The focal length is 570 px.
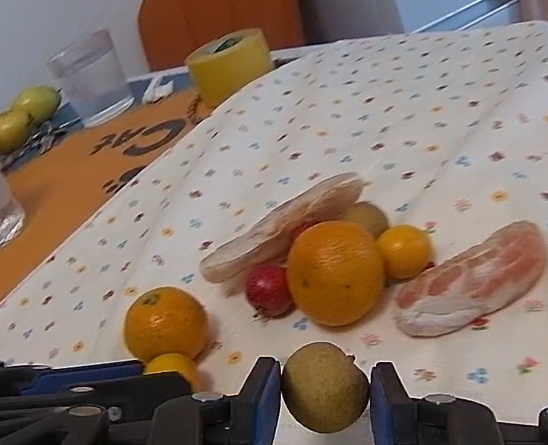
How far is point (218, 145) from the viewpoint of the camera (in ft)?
1.352

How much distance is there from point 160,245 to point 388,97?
7.94 inches

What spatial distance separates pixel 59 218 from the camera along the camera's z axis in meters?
0.473

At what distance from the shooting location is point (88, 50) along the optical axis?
63.7 centimetres

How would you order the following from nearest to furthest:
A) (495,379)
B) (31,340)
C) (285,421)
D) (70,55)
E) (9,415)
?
(9,415), (495,379), (285,421), (31,340), (70,55)

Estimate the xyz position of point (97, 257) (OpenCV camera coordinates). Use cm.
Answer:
(-12.0, 2.3, 37.4)

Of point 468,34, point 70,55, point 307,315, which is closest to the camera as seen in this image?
point 307,315

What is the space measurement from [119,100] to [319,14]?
59.7 cm

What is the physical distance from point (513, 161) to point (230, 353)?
180mm

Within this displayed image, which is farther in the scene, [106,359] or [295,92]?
[295,92]

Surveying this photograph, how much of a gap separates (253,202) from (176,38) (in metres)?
1.006

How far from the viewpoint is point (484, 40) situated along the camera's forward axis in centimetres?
44.7

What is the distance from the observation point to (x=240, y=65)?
1.707 feet

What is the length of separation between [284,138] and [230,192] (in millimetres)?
66

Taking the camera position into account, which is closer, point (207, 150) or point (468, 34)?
point (207, 150)

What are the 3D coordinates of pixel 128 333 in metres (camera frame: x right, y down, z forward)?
(-0.068, 0.051, 0.253)

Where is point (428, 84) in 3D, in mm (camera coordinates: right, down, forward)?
(115, -106, 411)

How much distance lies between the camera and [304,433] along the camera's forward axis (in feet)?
0.665

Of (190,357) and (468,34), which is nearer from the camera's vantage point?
(190,357)

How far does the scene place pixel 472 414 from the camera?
90 mm

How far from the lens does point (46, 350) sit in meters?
0.312

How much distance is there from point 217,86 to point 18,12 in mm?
867

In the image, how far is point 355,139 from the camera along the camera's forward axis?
0.377 metres
